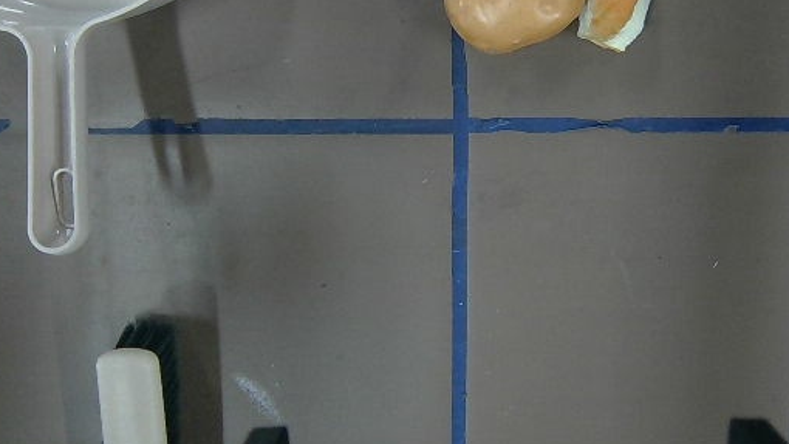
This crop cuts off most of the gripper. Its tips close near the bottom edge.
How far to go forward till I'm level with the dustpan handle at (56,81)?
Still 255 mm.
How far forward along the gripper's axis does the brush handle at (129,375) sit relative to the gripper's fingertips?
It's 275 mm.
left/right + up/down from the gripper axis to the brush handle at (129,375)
The gripper should go 212 mm to the left and 94 mm down.
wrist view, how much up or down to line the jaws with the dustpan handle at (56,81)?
Moving 86 mm up aligns it.
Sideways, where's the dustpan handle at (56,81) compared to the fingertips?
I'd say 235 mm to the left.
